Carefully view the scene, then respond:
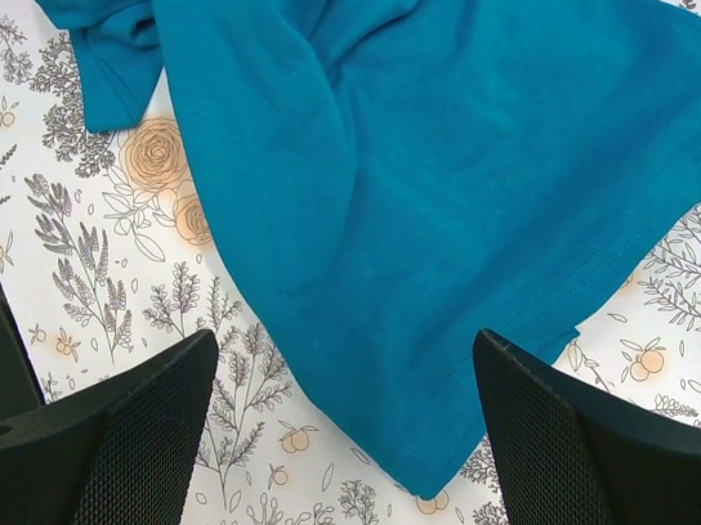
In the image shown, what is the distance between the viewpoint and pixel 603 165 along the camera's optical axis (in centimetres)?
21.8

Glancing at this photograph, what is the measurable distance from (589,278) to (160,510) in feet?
0.59

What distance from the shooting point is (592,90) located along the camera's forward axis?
22.8 centimetres

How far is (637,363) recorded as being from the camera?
0.23m

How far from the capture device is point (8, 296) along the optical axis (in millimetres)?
264

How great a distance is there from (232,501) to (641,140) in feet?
0.81

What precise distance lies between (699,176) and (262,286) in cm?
19.1

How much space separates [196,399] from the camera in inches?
5.06

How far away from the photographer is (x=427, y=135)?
24.2cm

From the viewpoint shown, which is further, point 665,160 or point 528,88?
point 528,88

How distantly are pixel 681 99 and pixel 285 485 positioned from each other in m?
0.24

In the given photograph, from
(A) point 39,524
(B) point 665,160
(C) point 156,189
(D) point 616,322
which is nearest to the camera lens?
(A) point 39,524

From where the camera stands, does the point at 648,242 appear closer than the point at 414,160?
Yes

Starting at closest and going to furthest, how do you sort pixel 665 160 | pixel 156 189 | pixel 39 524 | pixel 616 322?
pixel 39 524 < pixel 665 160 < pixel 616 322 < pixel 156 189

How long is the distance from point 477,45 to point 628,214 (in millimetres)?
101

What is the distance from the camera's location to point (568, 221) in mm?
216

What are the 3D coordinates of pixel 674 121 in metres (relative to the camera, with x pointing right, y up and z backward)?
(0.133, 0.058, -0.209)

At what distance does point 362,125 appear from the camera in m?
0.25

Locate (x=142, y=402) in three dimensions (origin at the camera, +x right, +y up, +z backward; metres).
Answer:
(-0.040, -0.027, -0.097)

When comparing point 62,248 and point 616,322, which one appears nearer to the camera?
point 616,322

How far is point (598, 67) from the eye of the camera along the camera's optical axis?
228 mm

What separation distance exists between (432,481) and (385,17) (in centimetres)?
21.3

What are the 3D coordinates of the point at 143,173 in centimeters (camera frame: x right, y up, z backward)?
(-10.7, 4.6, -26.2)
